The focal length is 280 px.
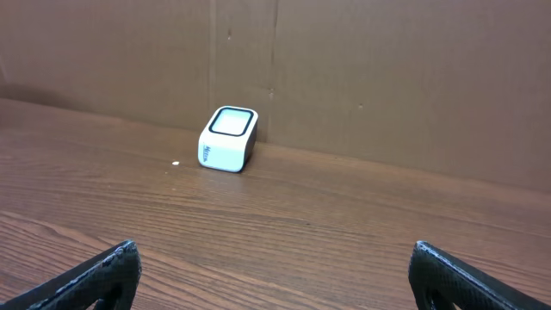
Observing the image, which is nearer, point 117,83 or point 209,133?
point 209,133

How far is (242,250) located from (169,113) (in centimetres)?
47.7

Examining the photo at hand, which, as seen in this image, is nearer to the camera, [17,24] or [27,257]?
[27,257]

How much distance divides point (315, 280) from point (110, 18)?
71.1 centimetres

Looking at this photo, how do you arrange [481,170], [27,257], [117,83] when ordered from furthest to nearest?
1. [117,83]
2. [481,170]
3. [27,257]

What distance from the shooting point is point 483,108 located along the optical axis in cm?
53.0

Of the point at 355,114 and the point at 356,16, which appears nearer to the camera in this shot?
the point at 356,16

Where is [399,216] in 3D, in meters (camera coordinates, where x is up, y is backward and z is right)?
(-0.099, -0.441, 0.201)

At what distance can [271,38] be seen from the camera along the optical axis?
22.68 inches

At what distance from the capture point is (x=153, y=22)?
625mm

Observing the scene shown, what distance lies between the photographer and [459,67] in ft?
1.687

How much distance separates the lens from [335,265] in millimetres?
337

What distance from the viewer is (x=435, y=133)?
570 mm

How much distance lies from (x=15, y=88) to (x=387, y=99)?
39.56 inches

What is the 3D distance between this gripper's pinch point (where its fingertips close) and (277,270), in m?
0.249

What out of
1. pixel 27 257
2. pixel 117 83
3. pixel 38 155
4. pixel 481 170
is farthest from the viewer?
pixel 117 83

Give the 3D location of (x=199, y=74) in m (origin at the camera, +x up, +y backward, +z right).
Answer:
(0.184, -0.646, -0.171)

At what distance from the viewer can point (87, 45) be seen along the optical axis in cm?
69.0

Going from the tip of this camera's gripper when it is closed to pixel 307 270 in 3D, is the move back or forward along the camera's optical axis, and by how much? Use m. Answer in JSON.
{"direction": "forward", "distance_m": 0.231}

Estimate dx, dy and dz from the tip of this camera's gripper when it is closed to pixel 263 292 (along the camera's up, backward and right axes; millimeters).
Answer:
(-112, -200, -10)

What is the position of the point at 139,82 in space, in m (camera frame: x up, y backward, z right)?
(0.178, -0.691, -0.331)

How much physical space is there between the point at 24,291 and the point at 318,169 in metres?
0.458

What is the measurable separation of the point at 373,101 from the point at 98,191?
20.77 inches

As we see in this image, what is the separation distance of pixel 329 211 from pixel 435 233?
156 mm

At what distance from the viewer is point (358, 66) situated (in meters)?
0.557

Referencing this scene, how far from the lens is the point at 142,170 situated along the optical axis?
49.9 cm

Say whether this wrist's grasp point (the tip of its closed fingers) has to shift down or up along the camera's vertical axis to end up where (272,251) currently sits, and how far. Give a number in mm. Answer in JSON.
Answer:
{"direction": "down", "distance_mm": 87}
